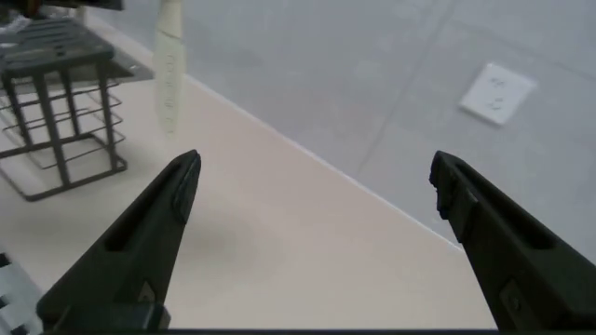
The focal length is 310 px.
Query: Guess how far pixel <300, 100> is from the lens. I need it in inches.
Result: About 29.7 inches.
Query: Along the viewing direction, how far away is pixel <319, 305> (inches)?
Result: About 17.0 inches.
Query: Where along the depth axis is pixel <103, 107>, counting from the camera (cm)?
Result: It's roughly 44.7 centimeters from the lens.
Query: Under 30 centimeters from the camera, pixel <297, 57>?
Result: Nope.
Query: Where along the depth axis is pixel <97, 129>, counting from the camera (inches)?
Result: I'd say 22.6 inches.
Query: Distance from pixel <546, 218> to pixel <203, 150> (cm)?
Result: 67.7 centimeters or so.
